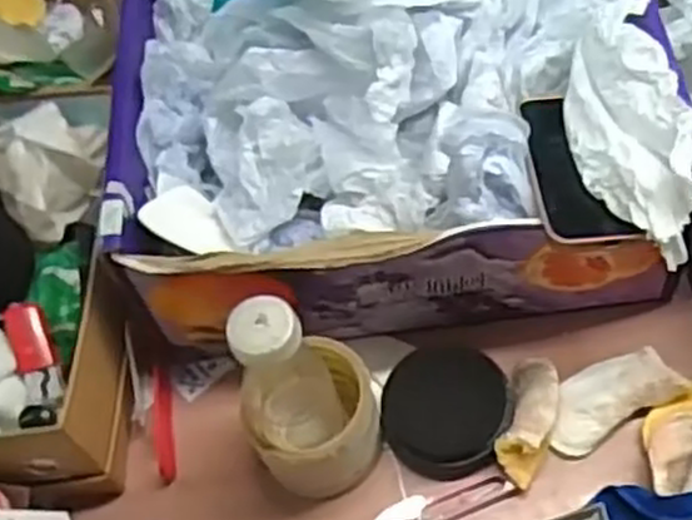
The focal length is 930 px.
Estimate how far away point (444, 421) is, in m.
0.658
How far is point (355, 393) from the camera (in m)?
0.594
